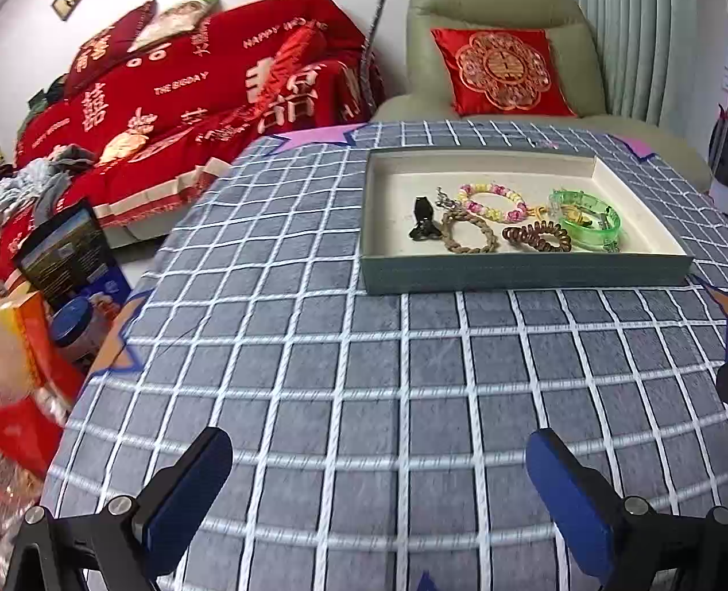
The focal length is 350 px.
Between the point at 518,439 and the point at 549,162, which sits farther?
the point at 549,162

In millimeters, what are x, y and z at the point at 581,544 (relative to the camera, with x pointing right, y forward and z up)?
(52, 57, -59)

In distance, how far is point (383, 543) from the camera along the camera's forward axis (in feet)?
0.452

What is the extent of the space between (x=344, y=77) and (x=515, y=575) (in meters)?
1.083

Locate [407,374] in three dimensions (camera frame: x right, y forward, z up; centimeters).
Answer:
(2.6, 20.7, -4.8)

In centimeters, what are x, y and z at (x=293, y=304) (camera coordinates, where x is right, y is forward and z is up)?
(-5.3, 26.4, -0.7)

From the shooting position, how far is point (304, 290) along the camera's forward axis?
0.901 ft

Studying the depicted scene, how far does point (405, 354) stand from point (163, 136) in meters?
1.655

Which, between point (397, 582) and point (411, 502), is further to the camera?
point (411, 502)

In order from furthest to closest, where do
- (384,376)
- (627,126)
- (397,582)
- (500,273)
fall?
1. (627,126)
2. (500,273)
3. (384,376)
4. (397,582)

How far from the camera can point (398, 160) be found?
0.392 m

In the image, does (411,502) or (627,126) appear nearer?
(411,502)

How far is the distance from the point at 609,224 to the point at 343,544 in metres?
0.340

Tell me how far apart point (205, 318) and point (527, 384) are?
24.1 centimetres

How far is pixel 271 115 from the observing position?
0.905m

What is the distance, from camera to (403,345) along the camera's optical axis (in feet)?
0.732

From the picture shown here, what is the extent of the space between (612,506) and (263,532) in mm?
160

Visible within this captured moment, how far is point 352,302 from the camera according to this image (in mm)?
257

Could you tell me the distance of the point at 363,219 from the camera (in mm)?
276

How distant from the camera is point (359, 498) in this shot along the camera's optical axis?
156 millimetres

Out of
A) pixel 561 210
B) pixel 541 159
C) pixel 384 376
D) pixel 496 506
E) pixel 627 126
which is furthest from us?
pixel 627 126

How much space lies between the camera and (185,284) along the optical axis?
304 mm

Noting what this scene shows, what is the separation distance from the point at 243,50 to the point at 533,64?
1204mm
